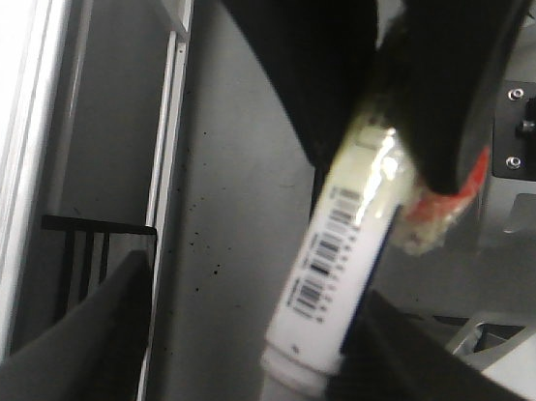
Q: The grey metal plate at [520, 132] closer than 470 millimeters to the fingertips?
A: yes
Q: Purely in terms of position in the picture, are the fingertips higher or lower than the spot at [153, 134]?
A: lower
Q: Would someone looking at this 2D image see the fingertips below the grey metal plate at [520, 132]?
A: yes
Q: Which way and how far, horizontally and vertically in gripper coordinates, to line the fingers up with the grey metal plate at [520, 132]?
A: 195 millimeters right, 30 millimeters down
